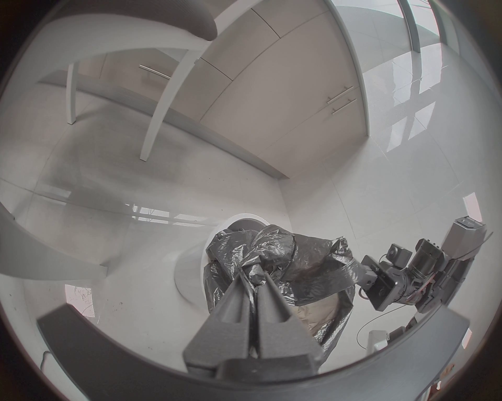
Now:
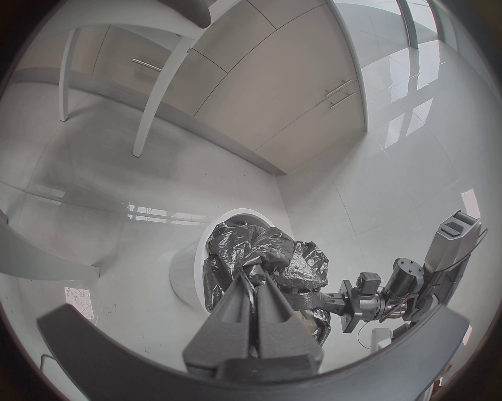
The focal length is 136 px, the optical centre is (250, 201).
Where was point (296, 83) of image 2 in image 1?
[298, 90]
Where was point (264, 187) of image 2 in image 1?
[266, 191]
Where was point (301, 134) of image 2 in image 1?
[303, 139]
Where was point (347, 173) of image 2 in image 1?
[349, 177]
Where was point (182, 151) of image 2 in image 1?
[187, 154]
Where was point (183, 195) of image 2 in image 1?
[188, 198]
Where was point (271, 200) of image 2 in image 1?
[273, 204]
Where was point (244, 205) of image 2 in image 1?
[246, 209]
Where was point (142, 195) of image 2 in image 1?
[148, 197]
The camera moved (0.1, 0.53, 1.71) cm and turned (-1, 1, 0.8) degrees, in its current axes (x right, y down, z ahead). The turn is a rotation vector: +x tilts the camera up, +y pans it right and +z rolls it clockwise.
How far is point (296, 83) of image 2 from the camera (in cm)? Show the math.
Same point in image 1: (298, 90)
Lens distortion: too large to triangulate
Depth ≈ 42.1 cm
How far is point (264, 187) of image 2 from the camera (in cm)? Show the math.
Same point in image 1: (266, 191)
Lens distortion: small
Without the rotation = (266, 191) rotated by (1, -1, -0.8) degrees = (263, 188)
Disparity in x = 263 − 264 = -1 px, too small to triangulate
Depth ≈ 91.5 cm
